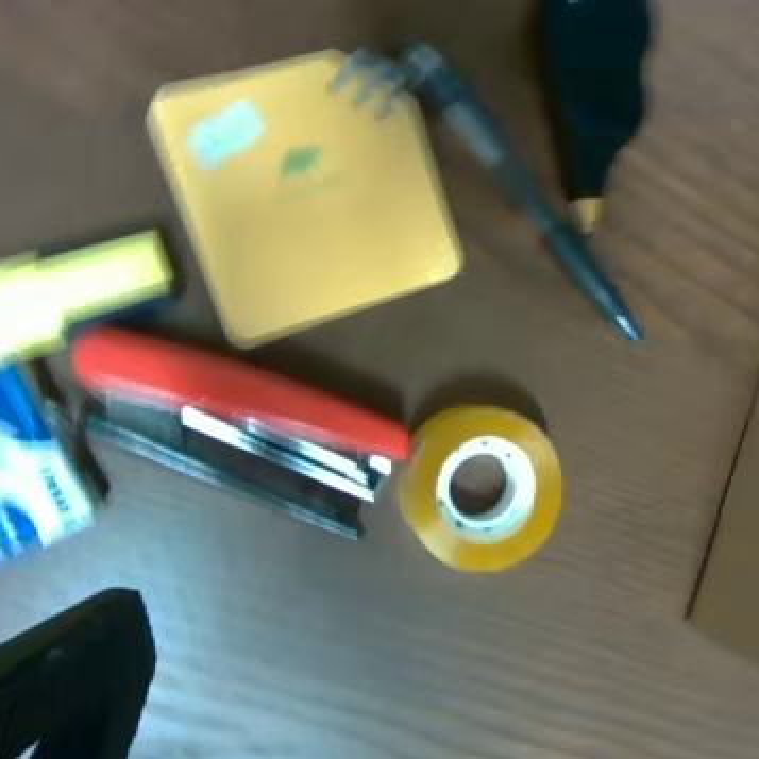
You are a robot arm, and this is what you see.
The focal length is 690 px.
would 6 cm of forward travel leave the gripper short of the tape roll
a) No
b) Yes
b) Yes
Looking at the image, does the red-and-black stapler sit to the right of the end effector?
a) No
b) Yes
a) No
How far does the TCP still need to travel forward to reach the level of the red-and-black stapler?
a) 6.2 cm
b) 11.1 cm
b) 11.1 cm
